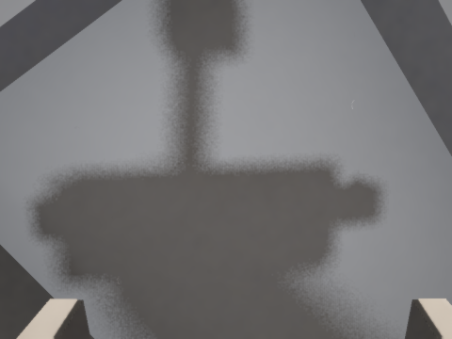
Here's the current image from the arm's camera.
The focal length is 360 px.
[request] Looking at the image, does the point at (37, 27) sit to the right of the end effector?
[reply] no
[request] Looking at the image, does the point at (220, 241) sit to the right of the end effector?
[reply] no
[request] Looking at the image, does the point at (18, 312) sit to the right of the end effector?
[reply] no
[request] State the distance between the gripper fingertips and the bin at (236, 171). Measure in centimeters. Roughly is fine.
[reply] That's about 11 cm.
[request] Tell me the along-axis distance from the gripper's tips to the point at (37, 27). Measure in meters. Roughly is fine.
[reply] Estimated 0.08 m.
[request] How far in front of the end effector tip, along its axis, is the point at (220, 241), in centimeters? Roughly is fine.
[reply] Estimated 10 cm.
